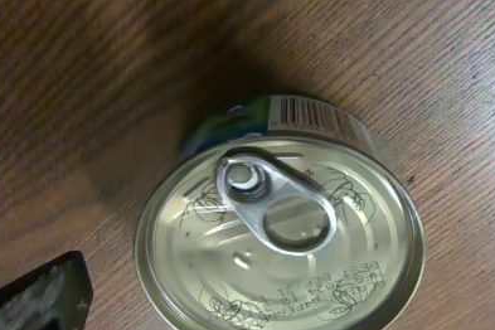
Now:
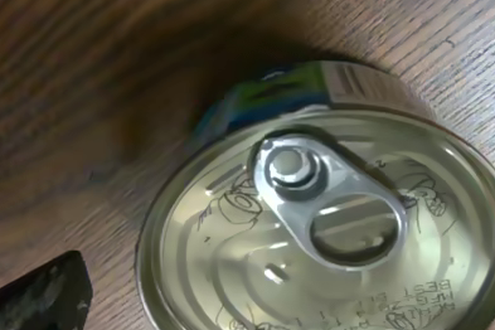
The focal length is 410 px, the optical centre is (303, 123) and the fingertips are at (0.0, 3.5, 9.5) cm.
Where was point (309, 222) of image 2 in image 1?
[261, 218]
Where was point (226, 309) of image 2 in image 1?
[205, 289]
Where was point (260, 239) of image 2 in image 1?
[227, 233]
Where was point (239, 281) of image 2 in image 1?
[215, 267]
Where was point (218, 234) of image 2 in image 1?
[195, 230]
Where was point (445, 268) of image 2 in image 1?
[372, 252]
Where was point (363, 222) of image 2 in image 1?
[303, 217]
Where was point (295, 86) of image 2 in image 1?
[246, 118]
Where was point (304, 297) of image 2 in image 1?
[265, 278]
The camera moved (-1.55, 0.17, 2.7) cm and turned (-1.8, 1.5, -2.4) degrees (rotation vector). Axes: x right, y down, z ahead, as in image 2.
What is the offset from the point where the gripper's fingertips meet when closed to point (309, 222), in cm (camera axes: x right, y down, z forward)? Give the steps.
In image 1: (261, 218)
Lens distortion: small
With the camera's turn undone = (261, 218) rotated by (1.8, -1.5, 2.4) degrees = (247, 203)
Parallax in x = 247 - 309 = -62 px
Pixels from centre = 247 - 303 = -56 px
Depth = (focal length × move right - pixels from centre × move ahead) / parallax = (410 × (-1.55) - (-56) × 2.7) / (-62) = (-635.5 - (-151.2)) / (-62) = -484.3 / (-62) = 7.8 cm
Right of the camera = (x - centre x) × depth / focal length = (309 - 303) × 7.8 / 410 = 0.1 cm
Down from the camera = (y - centre y) × depth / focal length = (222 - 123) × 7.8 / 410 = 1.9 cm
Offset = (right, down, depth) - fingertips = (0.1, 1.9, 7.8) - (0.0, 3.5, 9.5) = (0.1, -1.6, -1.7) cm
Would closing now pinch that exact spot? no
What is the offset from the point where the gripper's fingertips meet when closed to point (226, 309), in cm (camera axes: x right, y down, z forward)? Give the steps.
In image 1: (205, 289)
Lens distortion: small
With the camera's turn undone = (205, 289) rotated by (1.8, -1.5, 2.4) degrees = (188, 271)
Parallax in x = 188 - 226 = -38 px
Pixels from centre = 188 - 303 = -115 px
Depth = (focal length × move right - pixels from centre × move ahead) / parallax = (410 × (-1.55) - (-115) × 2.7) / (-38) = (-635.5 - (-310.5)) / (-38) = -325 / (-38) = 8.6 cm
Right of the camera = (x - centre x) × depth / focal length = (226 - 303) × 8.6 / 410 = -1.6 cm
Down from the camera = (y - centre y) × depth / focal length = (309 - 123) × 8.6 / 410 = 3.9 cm
Offset = (right, down, depth) - fingertips = (-1.6, 3.9, 8.6) - (0.0, 3.5, 9.5) = (-1.6, 0.4, -0.9) cm
Would closing now pinch that exact spot? yes
